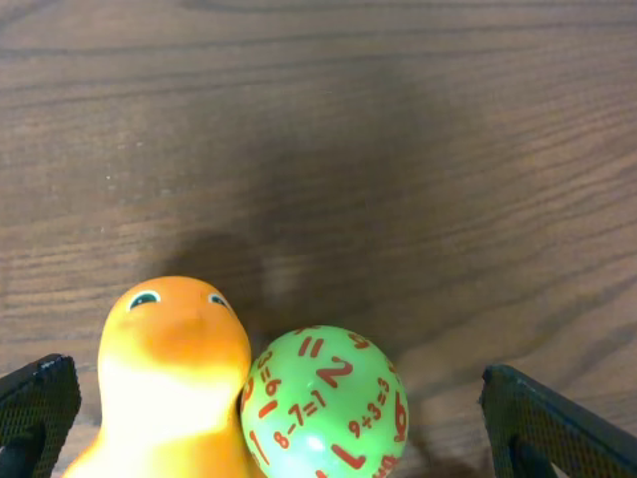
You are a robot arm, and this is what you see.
Shifting my gaze from the green ball to the yellow duck in this shot, do my eyes move right or left? -> Left
Swiping on a touchscreen showing this image from the green ball straight over to the yellow duck, would the swipe go right or left? -> Left
